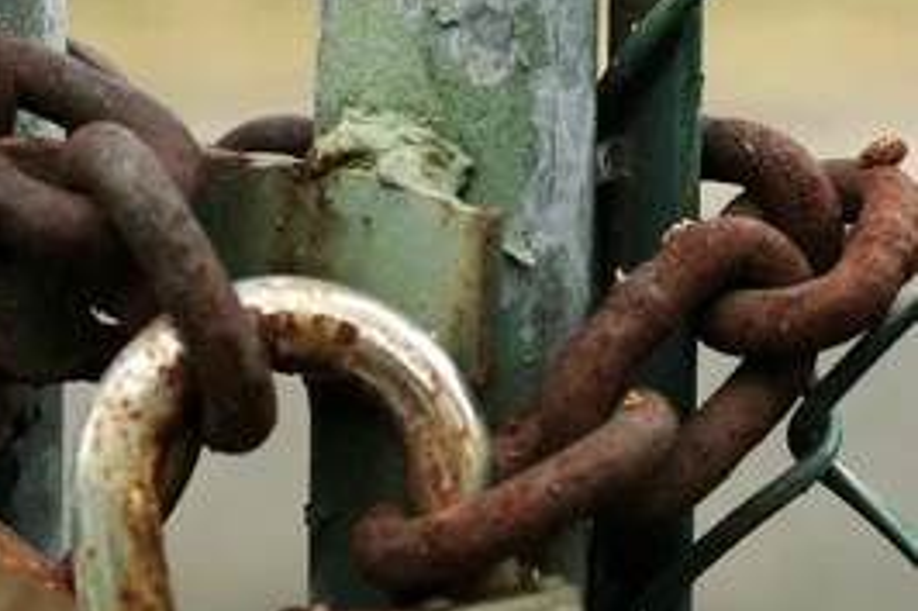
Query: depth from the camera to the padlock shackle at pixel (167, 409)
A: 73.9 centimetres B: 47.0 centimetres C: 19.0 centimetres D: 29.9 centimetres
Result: B
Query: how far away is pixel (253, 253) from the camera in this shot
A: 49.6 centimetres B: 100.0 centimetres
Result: A
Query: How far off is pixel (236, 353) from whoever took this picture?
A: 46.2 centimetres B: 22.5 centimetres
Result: A
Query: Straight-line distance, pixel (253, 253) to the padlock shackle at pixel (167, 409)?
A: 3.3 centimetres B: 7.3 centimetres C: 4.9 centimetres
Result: A
